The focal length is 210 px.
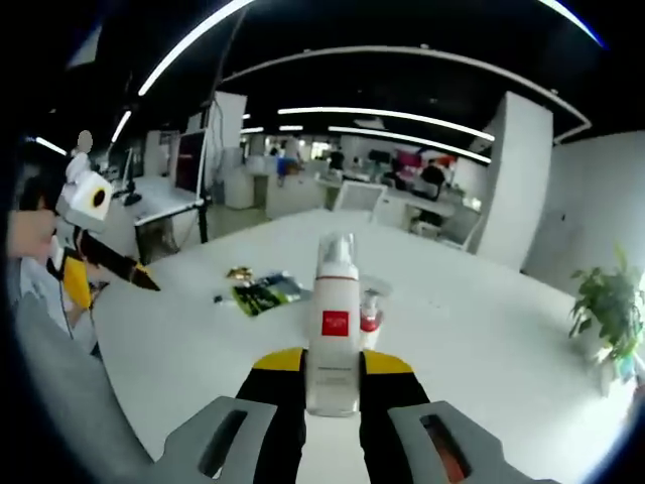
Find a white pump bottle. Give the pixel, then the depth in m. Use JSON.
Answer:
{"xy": [335, 323], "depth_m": 0.109}

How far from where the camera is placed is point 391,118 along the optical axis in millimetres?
3744

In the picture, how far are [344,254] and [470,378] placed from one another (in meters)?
0.35

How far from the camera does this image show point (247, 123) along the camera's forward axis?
416.0 cm

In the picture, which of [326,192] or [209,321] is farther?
[326,192]

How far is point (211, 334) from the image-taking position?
12.07 inches

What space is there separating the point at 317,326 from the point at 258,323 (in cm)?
29.9

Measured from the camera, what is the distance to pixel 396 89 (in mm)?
2963

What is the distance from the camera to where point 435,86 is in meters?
2.48

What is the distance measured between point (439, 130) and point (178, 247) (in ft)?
15.94

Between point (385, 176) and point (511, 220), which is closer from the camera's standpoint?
point (511, 220)

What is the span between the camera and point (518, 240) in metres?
1.98

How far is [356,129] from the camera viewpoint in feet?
13.26

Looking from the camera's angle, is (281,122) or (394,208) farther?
(281,122)

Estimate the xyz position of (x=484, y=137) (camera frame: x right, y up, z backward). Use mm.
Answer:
(3158, 2453, -3258)

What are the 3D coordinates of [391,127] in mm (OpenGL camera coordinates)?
(1159, 2622, -3832)

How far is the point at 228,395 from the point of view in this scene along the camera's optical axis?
214 mm

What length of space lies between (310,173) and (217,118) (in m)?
2.56

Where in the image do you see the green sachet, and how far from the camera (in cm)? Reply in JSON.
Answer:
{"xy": [263, 291], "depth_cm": 44.7}

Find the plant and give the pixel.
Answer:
(611,304)
